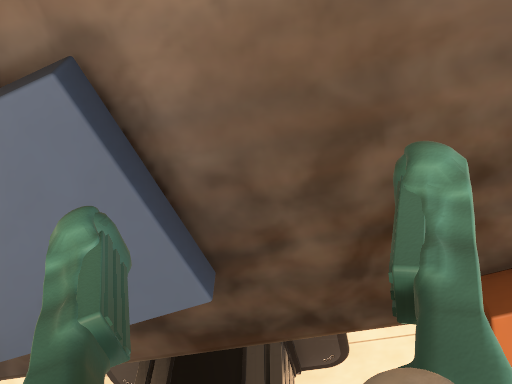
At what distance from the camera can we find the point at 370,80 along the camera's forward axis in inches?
8.95

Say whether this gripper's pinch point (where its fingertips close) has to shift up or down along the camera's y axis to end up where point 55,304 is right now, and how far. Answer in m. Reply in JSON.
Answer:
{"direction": "down", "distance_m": 0.021}

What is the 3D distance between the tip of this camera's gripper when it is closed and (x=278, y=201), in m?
0.149

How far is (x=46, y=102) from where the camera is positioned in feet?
0.684

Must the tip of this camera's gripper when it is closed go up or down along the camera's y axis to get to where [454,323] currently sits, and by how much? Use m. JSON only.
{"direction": "down", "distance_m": 0.017}

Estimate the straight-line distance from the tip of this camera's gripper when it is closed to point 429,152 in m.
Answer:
0.047

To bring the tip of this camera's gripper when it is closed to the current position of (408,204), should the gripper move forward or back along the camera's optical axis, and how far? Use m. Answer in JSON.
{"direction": "back", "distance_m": 0.027}

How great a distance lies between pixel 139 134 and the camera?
0.247 m

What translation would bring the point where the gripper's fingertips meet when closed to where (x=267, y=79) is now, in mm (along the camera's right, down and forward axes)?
(7, -60, 105)

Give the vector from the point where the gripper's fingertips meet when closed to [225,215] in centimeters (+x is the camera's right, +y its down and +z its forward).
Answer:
(-1.8, 1.0, 15.5)

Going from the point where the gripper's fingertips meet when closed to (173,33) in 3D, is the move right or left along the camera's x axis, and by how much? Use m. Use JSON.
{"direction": "left", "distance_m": 0.038}

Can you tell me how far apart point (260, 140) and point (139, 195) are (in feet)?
0.232

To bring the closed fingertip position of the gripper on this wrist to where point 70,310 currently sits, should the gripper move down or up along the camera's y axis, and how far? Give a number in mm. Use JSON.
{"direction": "down", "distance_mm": 20}

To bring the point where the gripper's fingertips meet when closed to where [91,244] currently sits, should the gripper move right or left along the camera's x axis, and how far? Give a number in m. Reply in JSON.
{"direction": "left", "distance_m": 0.039}

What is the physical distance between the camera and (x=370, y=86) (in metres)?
0.229

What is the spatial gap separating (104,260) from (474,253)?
0.261ft

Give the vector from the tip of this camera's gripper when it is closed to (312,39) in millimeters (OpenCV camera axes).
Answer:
(28, -76, 93)

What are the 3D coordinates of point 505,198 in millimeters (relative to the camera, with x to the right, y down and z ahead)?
(146, 4, 268)

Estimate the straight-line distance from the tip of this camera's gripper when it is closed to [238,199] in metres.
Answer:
0.148

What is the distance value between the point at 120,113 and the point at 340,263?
165 mm
